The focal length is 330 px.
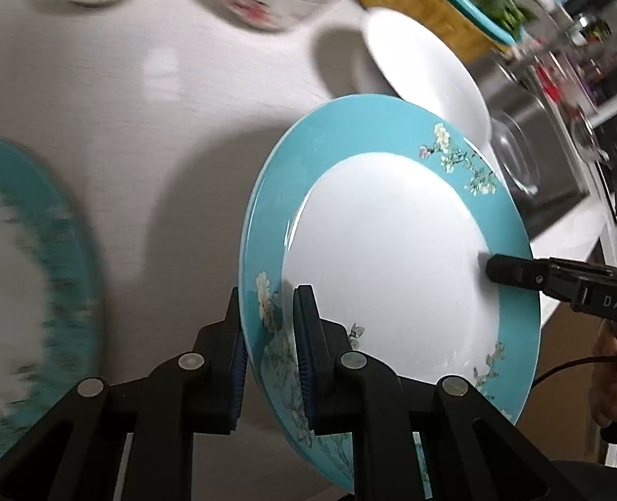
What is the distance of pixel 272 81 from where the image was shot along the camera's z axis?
247mm

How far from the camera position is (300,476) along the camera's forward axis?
0.630ft

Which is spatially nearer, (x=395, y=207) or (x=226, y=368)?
(x=226, y=368)

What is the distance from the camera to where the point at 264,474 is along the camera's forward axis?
7.12 inches

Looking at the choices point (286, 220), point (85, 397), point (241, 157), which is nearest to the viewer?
point (85, 397)

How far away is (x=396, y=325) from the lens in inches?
7.33

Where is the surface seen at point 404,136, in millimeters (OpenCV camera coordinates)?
(64, -71, 197)

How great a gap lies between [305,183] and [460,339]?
152 millimetres

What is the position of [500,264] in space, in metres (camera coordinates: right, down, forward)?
(0.149, 0.015, 0.225)

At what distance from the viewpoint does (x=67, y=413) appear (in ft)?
0.174

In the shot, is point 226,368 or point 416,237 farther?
point 416,237

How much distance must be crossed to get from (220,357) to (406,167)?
17.3 cm

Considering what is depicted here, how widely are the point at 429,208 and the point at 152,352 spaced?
0.642ft

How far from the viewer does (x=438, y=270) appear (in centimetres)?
20.9

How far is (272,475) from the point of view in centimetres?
18.3

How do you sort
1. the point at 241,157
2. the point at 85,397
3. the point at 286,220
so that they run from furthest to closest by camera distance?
the point at 241,157 > the point at 286,220 > the point at 85,397

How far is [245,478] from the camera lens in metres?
0.175

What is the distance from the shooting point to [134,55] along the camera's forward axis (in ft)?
0.635

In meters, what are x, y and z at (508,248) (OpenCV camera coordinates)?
(0.164, 0.003, 0.234)

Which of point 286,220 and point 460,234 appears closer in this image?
point 286,220

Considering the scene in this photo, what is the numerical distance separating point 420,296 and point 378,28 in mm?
253

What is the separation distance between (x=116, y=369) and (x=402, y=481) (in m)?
0.168
